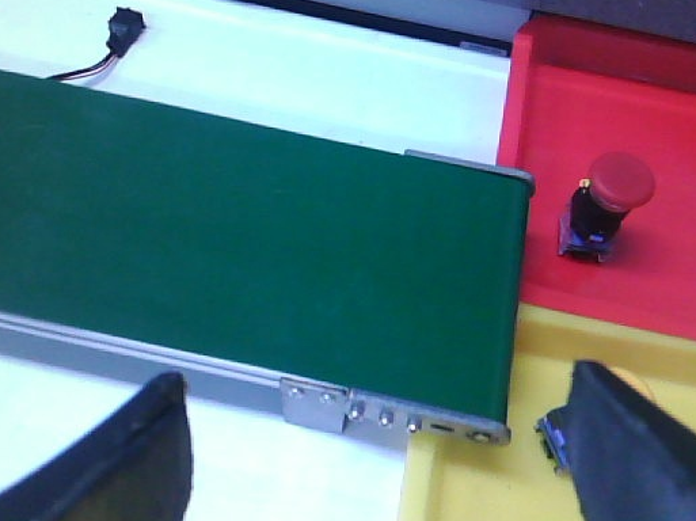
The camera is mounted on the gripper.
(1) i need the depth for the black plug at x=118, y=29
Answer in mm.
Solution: 513 millimetres
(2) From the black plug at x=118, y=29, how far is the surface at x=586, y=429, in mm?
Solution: 502 millimetres
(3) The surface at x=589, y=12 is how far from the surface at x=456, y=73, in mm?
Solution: 106 millimetres
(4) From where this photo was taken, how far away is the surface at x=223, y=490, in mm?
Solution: 366 millimetres
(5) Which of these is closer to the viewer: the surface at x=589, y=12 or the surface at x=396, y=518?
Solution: The surface at x=396, y=518
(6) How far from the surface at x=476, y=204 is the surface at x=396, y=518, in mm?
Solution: 172 millimetres
